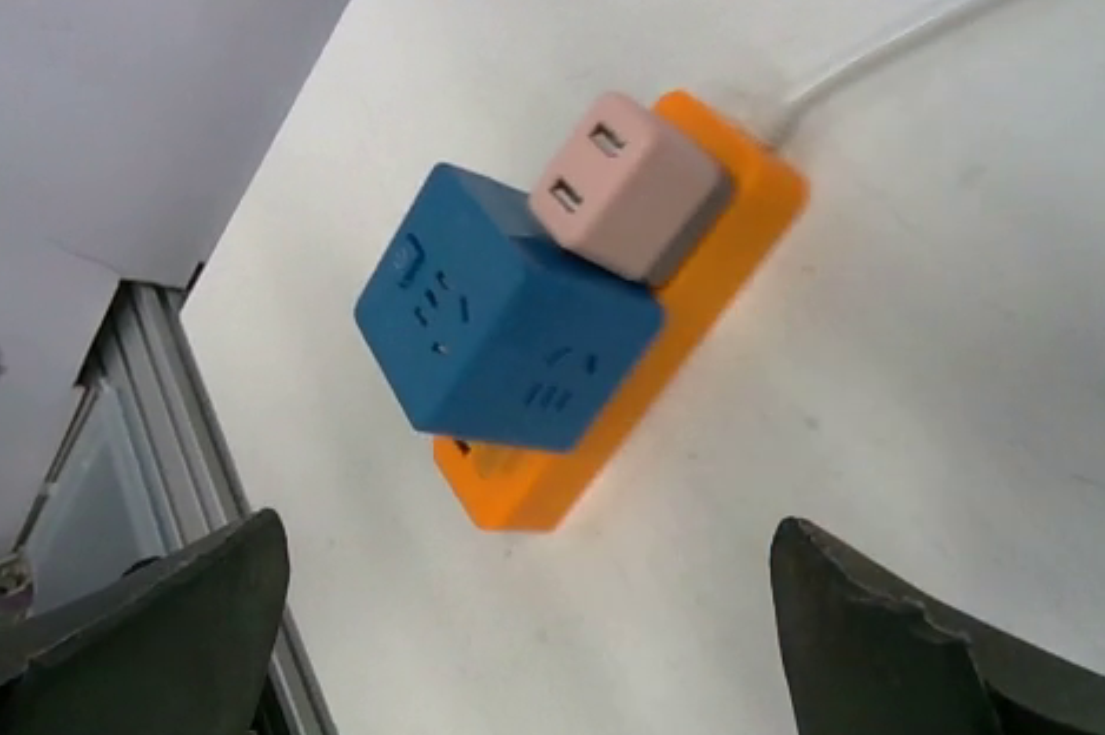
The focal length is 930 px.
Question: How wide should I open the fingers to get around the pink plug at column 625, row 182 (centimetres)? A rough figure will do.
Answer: 5 centimetres.

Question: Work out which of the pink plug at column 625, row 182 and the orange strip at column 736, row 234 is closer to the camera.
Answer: The pink plug.

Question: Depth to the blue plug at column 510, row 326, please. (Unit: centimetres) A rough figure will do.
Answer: 24 centimetres.

